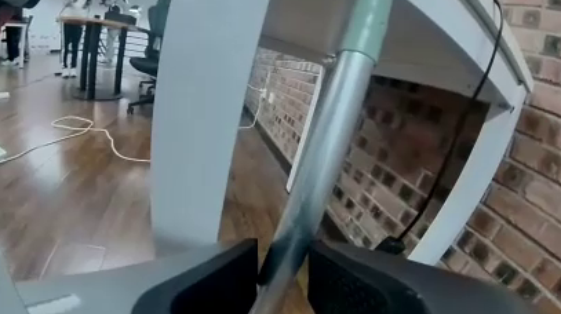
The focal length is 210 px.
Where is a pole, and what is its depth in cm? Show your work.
Position in the image: (337, 116)
Edge pixels: (302, 155), (340, 168)
Size in the image = √((340 − 302)² + (168 − 155)²) = 40 px
Actual size ≈ 1.9 cm
Distance from the camera = focal length × actual size ÷ size in the image = 210 × 1.9 ÷ 40 = 10.0 cm
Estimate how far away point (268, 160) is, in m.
1.457
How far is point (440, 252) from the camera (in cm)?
36.9
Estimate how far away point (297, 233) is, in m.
0.094
